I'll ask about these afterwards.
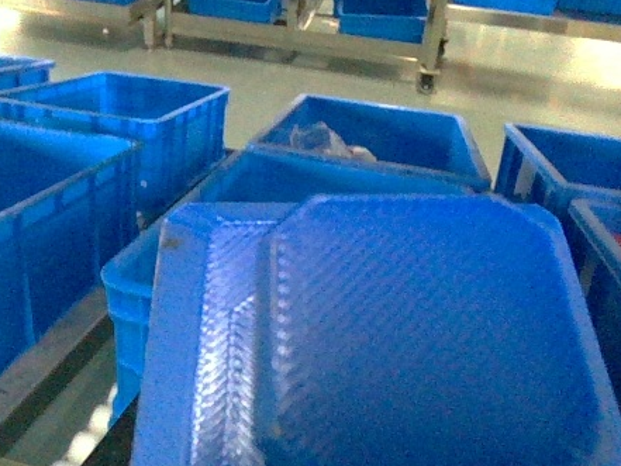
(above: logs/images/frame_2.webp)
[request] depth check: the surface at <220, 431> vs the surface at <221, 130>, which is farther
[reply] The surface at <221, 130>
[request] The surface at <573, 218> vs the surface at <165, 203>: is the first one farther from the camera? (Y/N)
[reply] N
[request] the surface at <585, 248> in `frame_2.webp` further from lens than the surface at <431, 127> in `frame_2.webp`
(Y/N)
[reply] N
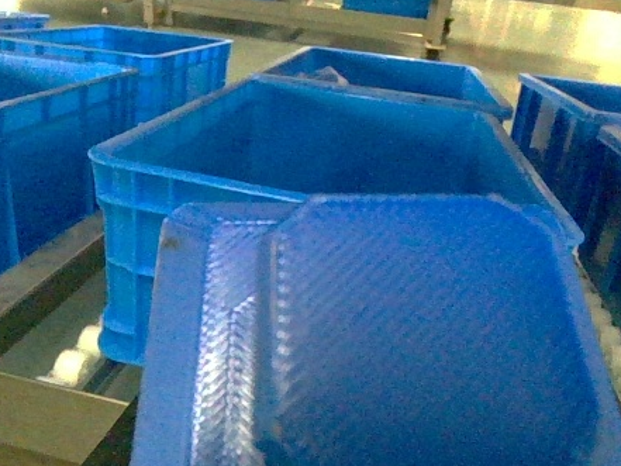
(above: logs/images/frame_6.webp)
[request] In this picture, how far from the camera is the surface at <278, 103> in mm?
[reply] Approximately 757 mm
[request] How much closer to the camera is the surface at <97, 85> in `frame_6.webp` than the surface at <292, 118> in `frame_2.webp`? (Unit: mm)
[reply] 444 mm
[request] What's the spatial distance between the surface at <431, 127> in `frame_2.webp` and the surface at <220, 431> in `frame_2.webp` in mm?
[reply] Approximately 1180 mm
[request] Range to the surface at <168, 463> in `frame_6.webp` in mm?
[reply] Approximately 69 mm
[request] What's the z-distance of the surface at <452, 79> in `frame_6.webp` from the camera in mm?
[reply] Approximately 1140 mm
